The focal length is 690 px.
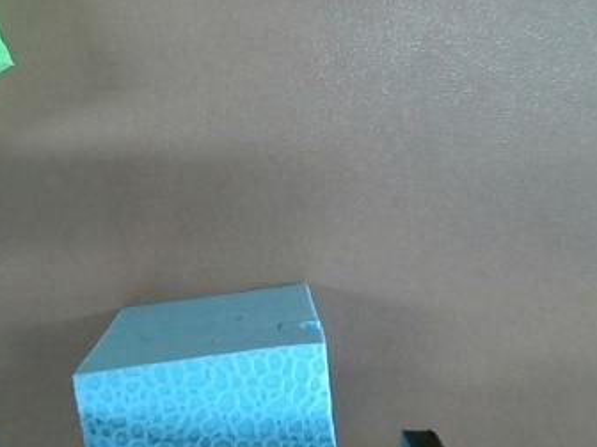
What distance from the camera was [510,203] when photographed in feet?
0.711

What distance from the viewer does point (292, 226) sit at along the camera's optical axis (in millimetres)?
214

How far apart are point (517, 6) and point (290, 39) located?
0.068m

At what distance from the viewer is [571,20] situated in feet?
0.686

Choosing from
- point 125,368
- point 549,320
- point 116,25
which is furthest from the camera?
point 549,320

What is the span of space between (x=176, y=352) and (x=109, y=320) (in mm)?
59

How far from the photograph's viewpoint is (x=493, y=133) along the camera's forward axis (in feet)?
0.699

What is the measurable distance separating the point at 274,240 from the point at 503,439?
0.323 ft

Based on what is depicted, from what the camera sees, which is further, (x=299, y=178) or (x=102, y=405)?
(x=299, y=178)

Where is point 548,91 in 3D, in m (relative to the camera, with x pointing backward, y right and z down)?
(-0.212, 0.075, -0.040)

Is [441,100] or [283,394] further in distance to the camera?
[441,100]

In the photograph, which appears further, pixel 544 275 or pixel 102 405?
pixel 544 275

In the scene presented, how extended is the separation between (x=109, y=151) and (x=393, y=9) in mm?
96

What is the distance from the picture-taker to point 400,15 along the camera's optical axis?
0.676 feet

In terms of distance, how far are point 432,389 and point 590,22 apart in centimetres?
12.3

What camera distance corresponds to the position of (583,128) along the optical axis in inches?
8.44

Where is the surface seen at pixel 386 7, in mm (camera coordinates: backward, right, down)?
(-205, 26, -65)

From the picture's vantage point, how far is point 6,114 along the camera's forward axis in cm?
20.4

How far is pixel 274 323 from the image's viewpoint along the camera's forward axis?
17.9 centimetres

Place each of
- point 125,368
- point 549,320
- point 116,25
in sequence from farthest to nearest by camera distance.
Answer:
point 549,320
point 116,25
point 125,368

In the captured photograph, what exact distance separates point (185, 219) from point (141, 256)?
1.8 cm

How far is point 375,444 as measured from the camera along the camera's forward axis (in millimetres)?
227

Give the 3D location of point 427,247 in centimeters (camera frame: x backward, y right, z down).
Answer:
(-21.8, 3.9, 0.7)
